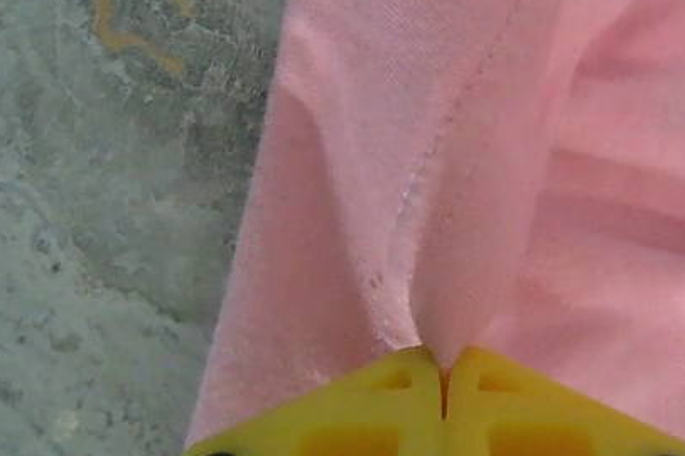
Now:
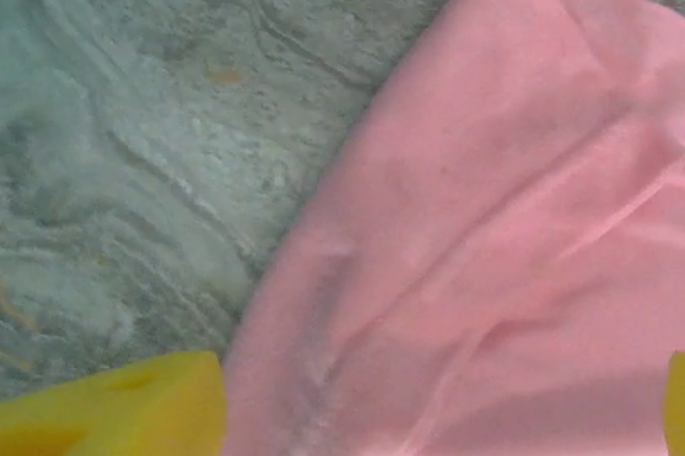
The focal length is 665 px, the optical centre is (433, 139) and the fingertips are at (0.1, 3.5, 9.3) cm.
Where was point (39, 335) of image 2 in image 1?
[196, 26]
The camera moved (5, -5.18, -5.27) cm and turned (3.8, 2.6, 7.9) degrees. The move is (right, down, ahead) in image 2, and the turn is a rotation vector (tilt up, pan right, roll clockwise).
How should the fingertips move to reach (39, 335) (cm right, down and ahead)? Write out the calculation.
Same point in image 1: (196, 26)
Lens distortion: small
Corrected for the turn = (196, 26) rotated by (-3.8, -2.6, -7.9) degrees = (153, 105)
Disparity in y = 105 - 335 = -230 px
Pixels from centre = 105 - 139 = -34 px
Depth = (focal length · move down - pixels from centre · move ahead) / disparity = (665 · (-5.18) - (-34) · (-5.27)) / (-230) = (-3444.7 - 179.18) / (-230) = -3623.88 / (-230) = 15.8 cm
Right of the camera = (x - centre x) · depth / focal length = (39 - 433) · 15.8 / 665 = -9.4 cm
Down from the camera = (y - centre y) · depth / focal length = (335 - 139) · 15.8 / 665 = 4.7 cm
Offset = (right, down, depth) - fingertips = (-9.4, 4.7, 15.8) - (0.1, 3.5, 9.3) = (-9.5, 1.2, 6.5) cm
Between the fingers? no
